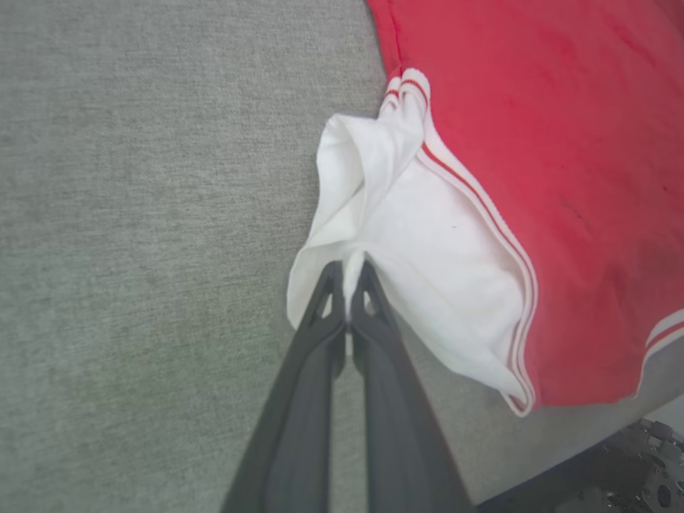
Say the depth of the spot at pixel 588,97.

about 8.3in

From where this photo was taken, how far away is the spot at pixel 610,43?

about 9.0in

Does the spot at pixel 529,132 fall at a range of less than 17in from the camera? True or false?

true

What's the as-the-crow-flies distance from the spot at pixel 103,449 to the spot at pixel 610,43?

about 14.4in

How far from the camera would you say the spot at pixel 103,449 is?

about 4.6in

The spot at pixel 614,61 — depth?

about 8.9in

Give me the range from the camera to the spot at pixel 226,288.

about 5.3in

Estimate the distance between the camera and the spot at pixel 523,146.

about 7.4in

